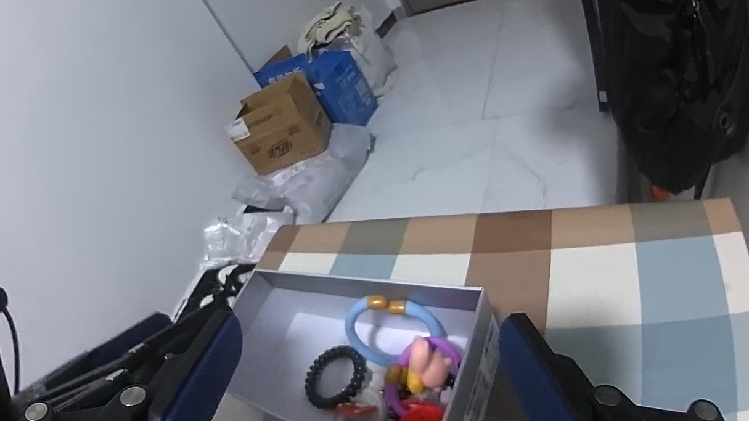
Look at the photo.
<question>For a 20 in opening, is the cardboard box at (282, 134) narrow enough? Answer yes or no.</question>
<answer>Yes.</answer>
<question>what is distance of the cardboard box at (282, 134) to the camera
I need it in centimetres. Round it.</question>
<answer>About 111 cm.</answer>
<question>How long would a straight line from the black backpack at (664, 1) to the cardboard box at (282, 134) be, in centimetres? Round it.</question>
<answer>About 104 cm.</answer>
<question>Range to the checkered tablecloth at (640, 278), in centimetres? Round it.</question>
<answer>About 20 cm.</answer>
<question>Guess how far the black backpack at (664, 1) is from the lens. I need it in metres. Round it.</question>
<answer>About 0.22 m.</answer>
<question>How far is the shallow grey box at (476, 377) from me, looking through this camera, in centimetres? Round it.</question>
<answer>About 18 cm.</answer>
